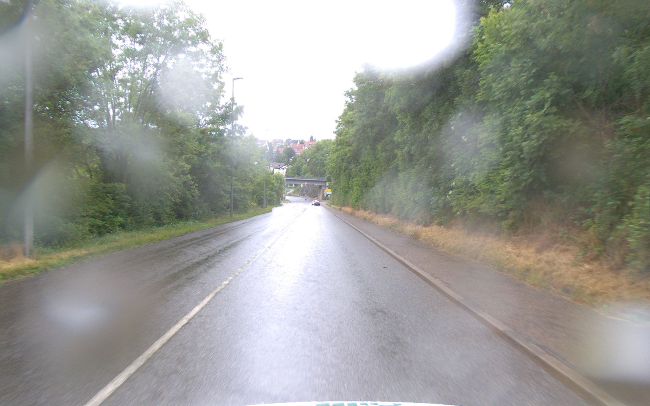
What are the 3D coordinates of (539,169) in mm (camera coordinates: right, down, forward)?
(5326, -738, 13919)

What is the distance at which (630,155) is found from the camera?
9.61 meters

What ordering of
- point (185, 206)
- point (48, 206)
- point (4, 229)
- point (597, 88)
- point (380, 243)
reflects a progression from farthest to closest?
point (185, 206) → point (380, 243) → point (48, 206) → point (4, 229) → point (597, 88)

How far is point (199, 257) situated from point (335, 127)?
48.4 metres

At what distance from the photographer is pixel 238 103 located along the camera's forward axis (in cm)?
3877

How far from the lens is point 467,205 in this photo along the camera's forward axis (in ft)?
58.9

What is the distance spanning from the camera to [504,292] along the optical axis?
9.07 metres

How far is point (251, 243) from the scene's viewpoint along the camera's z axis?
1879cm

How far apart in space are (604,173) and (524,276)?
260cm

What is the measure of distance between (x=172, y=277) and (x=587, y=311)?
7.41 meters

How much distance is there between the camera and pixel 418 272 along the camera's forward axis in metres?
11.6

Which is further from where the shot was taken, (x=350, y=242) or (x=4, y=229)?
(x=350, y=242)

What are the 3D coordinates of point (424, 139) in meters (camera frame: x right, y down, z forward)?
(4.63, -2.82, 26.80)

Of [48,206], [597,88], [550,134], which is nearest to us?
[550,134]

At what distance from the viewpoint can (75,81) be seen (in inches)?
574

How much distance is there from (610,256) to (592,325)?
372cm

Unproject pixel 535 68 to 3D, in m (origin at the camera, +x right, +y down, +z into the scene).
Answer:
(4.87, -2.98, 12.98)

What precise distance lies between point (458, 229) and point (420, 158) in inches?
312

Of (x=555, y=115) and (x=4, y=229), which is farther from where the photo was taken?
(x=4, y=229)

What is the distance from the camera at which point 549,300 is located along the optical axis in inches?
341

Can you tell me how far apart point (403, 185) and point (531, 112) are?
2031 centimetres

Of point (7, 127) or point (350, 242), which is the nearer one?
point (7, 127)

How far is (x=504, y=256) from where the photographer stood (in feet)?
44.2
